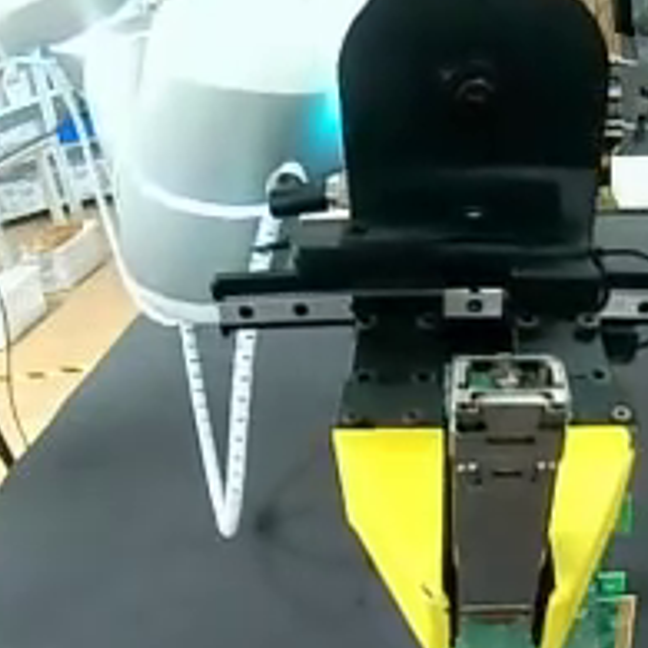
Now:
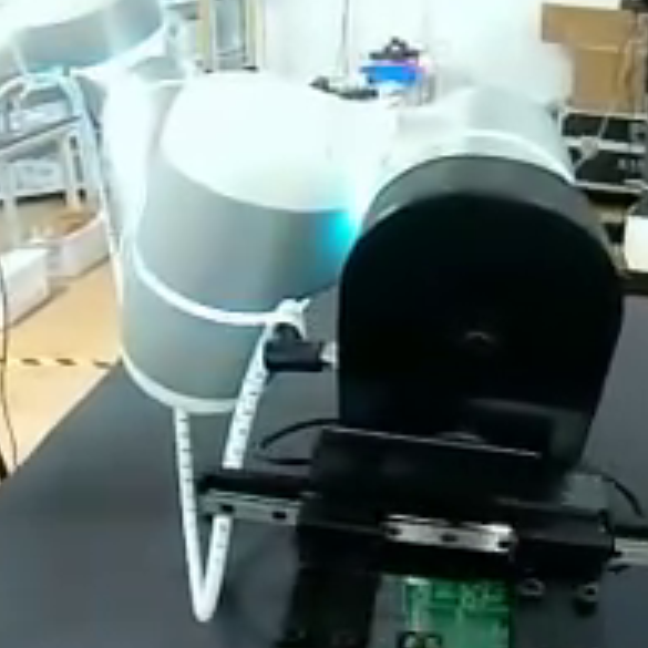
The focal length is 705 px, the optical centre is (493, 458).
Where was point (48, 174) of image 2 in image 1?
[29, 195]
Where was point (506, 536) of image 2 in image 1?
moved
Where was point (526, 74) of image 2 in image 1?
hidden
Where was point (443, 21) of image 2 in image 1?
out of view
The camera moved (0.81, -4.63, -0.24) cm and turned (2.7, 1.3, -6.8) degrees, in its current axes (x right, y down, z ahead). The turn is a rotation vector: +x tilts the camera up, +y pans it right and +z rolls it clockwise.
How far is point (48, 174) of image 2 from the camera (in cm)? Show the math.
Same point in image 1: (29, 195)
Lens distortion: too large to triangulate
Estimated depth ≈ 385.3 cm
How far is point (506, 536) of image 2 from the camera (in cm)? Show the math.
Same point in image 1: it moved, so can't triangulate
Estimated depth ≈ 17.2 cm
